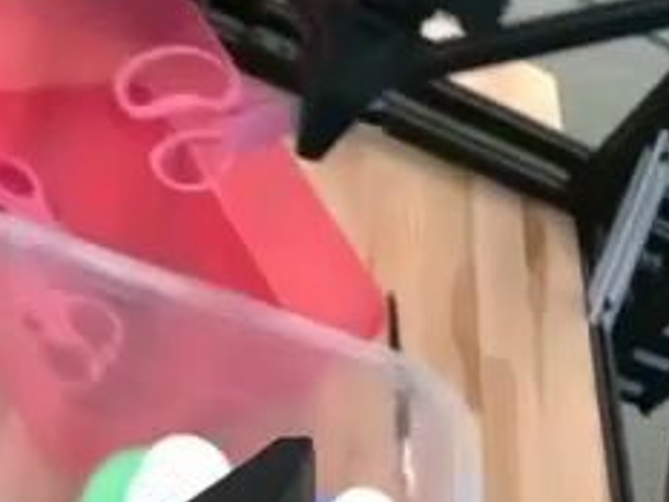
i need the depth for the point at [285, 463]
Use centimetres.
About 9.7 centimetres.
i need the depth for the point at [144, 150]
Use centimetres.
About 58.3 centimetres.
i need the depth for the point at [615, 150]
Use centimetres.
About 70.1 centimetres.
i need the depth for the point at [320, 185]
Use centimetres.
About 63.8 centimetres.
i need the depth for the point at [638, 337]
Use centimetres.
About 82.4 centimetres.
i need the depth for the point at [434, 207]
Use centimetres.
About 67.7 centimetres.
